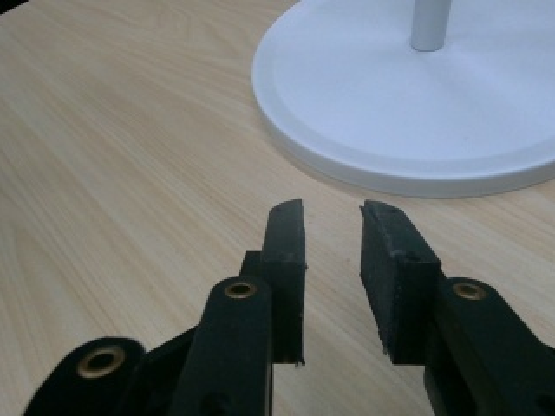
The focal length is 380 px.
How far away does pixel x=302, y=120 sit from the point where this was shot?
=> Roughly 7.7 in from the viewpoint.
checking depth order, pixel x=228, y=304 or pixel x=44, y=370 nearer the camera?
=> Pixel x=228, y=304 is nearer the lens.
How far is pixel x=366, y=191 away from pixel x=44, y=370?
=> 6.1 in
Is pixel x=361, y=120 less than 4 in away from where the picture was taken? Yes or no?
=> no
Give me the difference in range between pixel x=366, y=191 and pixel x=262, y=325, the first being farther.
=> About 4.4 in.
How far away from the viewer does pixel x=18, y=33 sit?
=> Close to 14.4 in.
